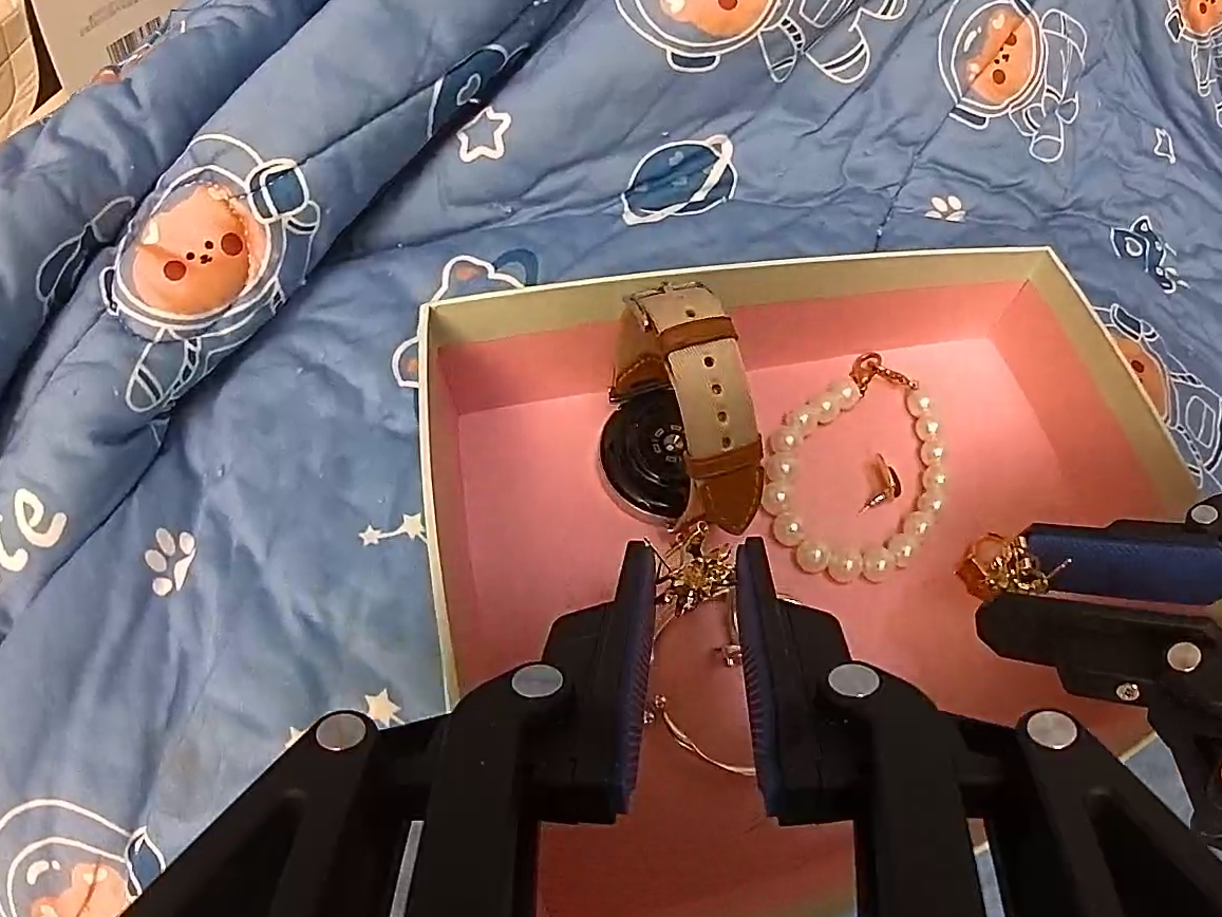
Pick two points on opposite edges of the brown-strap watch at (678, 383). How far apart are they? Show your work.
Real size ≈ 5.4 cm
Edge pixels: (656, 289), (712, 523)
Size in the image = sqrt((712 - 656)^2 + (523 - 289)^2) = 241 px
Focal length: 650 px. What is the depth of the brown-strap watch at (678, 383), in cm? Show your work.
Depth = focal length * real size / size in the image = 650 * 5.4 / 241 = 14.6 cm
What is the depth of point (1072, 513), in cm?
19.5
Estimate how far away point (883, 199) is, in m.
0.267
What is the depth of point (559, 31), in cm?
21.4
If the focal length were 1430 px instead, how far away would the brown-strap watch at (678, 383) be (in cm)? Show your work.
Depth = focal length * real size / size in the image = 1430 * 5.4 / 241 = 32.0 cm
